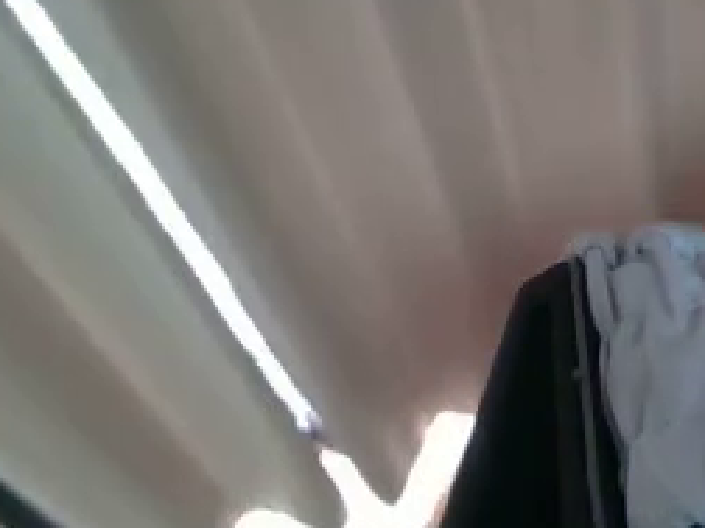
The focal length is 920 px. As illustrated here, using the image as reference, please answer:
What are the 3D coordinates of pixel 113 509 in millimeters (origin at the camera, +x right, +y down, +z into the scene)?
(-235, 249, 960)

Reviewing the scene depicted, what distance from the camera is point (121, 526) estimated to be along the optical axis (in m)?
0.980

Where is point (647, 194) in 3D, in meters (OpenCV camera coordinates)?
(0.295, -0.072, 0.882)

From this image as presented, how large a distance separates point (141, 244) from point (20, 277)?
0.121 m

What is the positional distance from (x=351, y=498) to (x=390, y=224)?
15.16 inches

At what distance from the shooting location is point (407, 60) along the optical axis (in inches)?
27.28

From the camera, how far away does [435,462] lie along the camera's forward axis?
1106mm

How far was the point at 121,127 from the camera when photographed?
65.0cm

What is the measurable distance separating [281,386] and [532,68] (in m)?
0.373

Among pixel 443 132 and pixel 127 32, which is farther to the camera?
pixel 443 132

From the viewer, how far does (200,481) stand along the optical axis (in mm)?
1039

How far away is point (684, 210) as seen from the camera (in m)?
0.923

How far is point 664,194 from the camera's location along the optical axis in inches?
35.18

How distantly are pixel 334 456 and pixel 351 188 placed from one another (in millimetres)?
334

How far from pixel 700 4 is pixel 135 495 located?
28.54 inches

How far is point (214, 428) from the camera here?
3.114ft

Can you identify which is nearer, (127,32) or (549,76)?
(127,32)

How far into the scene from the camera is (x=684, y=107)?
824 millimetres

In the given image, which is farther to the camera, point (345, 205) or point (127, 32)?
point (345, 205)

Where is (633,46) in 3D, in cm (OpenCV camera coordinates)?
(23.6, -18.5, 74.9)

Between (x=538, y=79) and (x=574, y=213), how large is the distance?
0.164 meters
